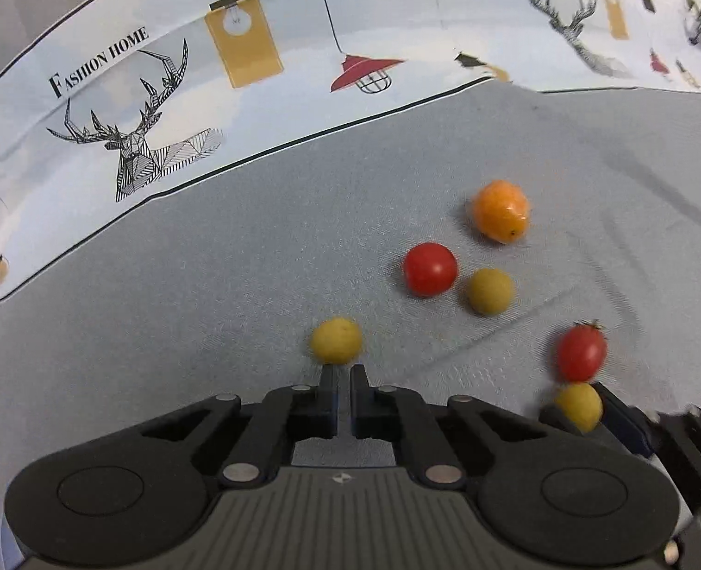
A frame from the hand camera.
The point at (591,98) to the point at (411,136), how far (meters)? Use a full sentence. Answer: The direct distance between the point at (591,98) and the point at (411,136) works out to 0.257 meters.
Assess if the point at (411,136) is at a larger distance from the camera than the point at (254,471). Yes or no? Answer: Yes.
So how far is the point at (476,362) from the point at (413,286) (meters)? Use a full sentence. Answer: The vector from the point at (476,362) to the point at (413,286) has a length of 0.054 meters.
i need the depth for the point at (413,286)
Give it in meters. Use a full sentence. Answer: In camera coordinates, the point at (413,286) has a depth of 0.188 meters.
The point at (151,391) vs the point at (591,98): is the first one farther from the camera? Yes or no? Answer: No.
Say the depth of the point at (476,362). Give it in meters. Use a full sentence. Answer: From where the picture was taken, the point at (476,362) is about 0.174 meters away.
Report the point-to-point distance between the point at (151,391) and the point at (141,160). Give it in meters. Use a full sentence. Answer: The point at (151,391) and the point at (141,160) sit about 0.236 meters from each other.
